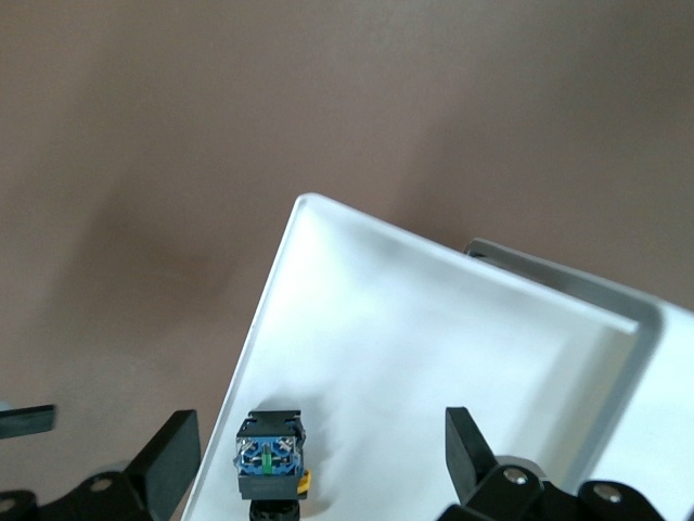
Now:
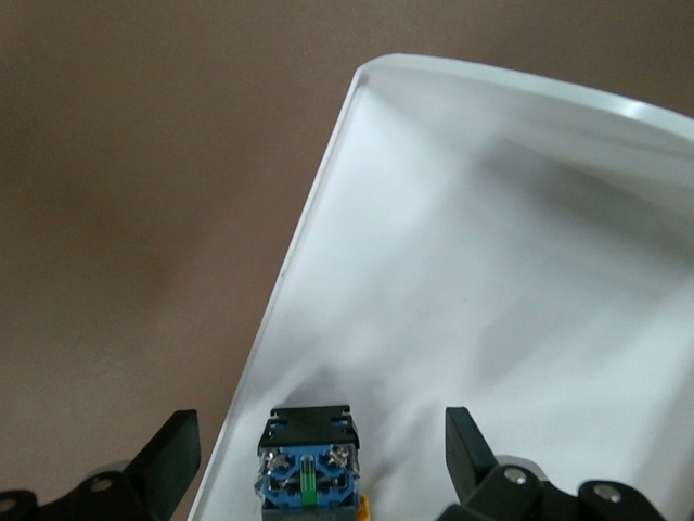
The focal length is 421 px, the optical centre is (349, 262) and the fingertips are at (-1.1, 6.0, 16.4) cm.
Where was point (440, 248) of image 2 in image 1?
[361, 309]
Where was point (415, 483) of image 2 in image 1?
[347, 464]
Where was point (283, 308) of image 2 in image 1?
[255, 346]
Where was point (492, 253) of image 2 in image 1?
[397, 313]
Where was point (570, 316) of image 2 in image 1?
[453, 354]
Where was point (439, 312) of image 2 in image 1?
[360, 351]
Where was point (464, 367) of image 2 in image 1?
[379, 388]
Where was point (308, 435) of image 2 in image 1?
[267, 430]
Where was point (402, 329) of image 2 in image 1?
[336, 361]
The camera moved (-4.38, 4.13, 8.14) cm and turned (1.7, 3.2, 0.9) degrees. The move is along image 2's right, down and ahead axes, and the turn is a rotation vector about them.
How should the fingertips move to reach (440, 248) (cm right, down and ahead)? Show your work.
Match in image 1: (361, 309)
Lens distortion: small
With the camera's turn undone = (361, 309) rotated by (-1.7, -3.2, -0.9) degrees = (338, 322)
Shift in x = 338 - 440 = -102 px
Pixels from centre = 338 - 349 = -11 px
Depth = (focal length * move right - pixels from centre * move ahead) / shift = (421 * (-4.38) - (-11) * 8.14) / (-102) = (-1843.98 - (-89.54)) / (-102) = -1754.44 / (-102) = 17.2 cm
Right of the camera = (x - centre x) * depth / focal length = (440 - 349) * 17.2 / 421 = 3.7 cm
Down from the camera = (y - centre y) * depth / focal length = (248 - 262) * 17.2 / 421 = -0.6 cm
Offset = (right, down, depth) - fingertips = (3.7, -0.6, 17.2) - (-1.1, 6.0, 16.4) = (4.8, -6.6, 0.8) cm
Between the fingers? no
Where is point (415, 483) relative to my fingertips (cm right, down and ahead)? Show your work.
Match in image 1: (347, 464)
Lens distortion: small
With the camera's turn undone = (347, 464) rotated by (-1.7, -3.2, -0.9) degrees = (327, 480)
Shift in x = 327 - 415 = -88 px
Pixels from centre = 327 - 349 = -22 px
Depth = (focal length * move right - pixels from centre * move ahead) / shift = (421 * (-4.38) - (-22) * 8.14) / (-88) = (-1843.98 - (-179.08)) / (-88) = -1664.9 / (-88) = 18.9 cm
Right of the camera = (x - centre x) * depth / focal length = (415 - 349) * 18.9 / 421 = 3.0 cm
Down from the camera = (y - centre y) * depth / focal length = (483 - 262) * 18.9 / 421 = 9.9 cm
Offset = (right, down, depth) - fingertips = (3.0, 9.9, 18.9) - (-1.1, 6.0, 16.4) = (4.1, 3.9, 2.5) cm
Between the fingers? no
